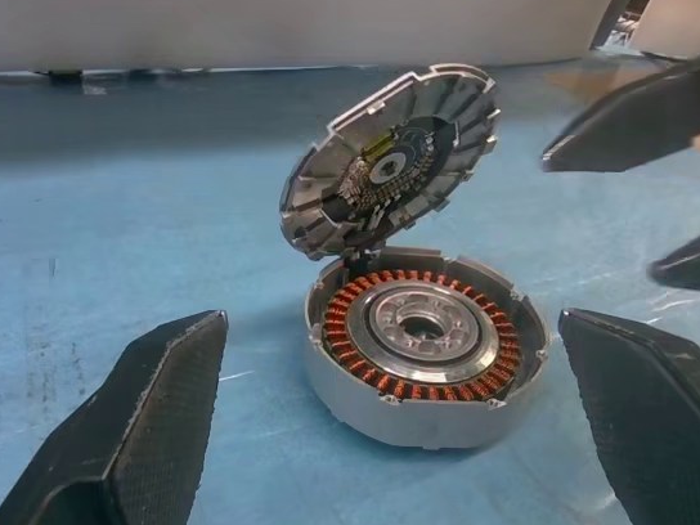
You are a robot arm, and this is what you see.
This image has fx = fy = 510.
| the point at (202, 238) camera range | 28.8 centimetres |
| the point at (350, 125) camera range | 15.7 centimetres |
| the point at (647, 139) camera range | 16.6 centimetres |
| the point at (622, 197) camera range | 39.4 centimetres |
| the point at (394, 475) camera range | 17.1 centimetres |
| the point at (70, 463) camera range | 5.9 centimetres |
